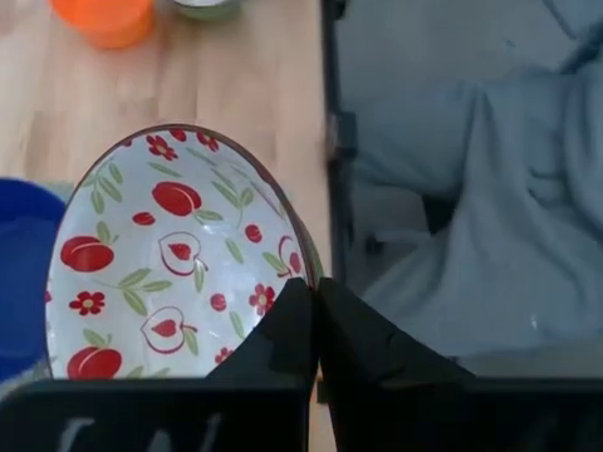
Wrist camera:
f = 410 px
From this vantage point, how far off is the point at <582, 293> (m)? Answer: That's 0.636 meters.
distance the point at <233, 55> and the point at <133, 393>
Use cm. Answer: About 52.0 centimeters apart.
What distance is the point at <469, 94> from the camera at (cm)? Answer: Roughly 71.4 centimeters from the viewpoint.
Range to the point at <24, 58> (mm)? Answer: Its depth is about 467 millimeters.
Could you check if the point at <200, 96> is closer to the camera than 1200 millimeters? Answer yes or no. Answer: yes
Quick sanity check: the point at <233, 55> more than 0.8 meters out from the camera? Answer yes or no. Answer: no
